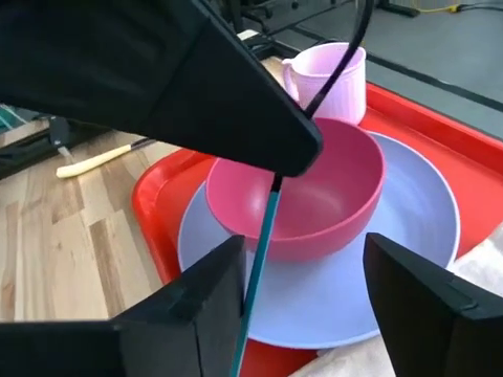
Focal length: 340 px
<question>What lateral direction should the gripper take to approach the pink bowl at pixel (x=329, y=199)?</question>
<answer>right</answer>
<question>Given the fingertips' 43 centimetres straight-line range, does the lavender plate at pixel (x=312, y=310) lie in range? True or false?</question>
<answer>True</answer>
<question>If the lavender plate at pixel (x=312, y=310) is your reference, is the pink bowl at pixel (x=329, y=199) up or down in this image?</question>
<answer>up</answer>
